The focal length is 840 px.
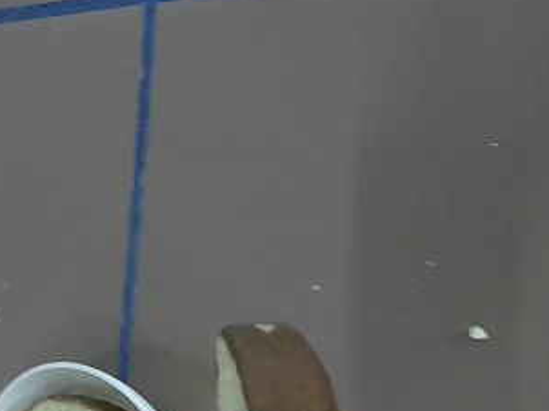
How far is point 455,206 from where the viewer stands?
0.360 m

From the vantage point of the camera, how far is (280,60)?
419 mm

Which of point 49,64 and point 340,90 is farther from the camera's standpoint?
point 49,64

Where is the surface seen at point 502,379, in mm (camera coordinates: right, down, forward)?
(92, 70, 343)

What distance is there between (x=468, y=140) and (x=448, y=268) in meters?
0.054

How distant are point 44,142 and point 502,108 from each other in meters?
0.296

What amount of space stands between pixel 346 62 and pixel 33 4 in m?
0.247

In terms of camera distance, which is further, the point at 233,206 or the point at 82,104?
the point at 82,104

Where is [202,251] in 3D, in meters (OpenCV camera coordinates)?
(-0.038, 0.025, 0.443)

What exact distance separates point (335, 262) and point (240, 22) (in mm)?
136

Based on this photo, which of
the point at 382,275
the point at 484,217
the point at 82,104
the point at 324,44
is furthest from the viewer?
the point at 82,104

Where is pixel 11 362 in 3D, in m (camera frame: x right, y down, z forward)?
(-0.171, 0.102, 0.535)

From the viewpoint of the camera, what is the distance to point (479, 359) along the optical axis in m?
0.350

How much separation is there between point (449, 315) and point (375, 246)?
0.152ft

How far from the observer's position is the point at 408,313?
0.369 meters

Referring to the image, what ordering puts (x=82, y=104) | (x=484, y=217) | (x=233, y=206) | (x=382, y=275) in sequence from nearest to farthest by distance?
(x=484, y=217)
(x=382, y=275)
(x=233, y=206)
(x=82, y=104)

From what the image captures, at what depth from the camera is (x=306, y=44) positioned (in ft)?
1.345

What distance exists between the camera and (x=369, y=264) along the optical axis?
1.256 feet

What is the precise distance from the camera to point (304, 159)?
407 mm

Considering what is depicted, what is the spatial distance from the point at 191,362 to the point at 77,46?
20.9 cm

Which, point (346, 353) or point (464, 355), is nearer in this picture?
point (464, 355)

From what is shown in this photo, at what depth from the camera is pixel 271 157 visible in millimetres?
419

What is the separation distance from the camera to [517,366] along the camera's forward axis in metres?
0.340
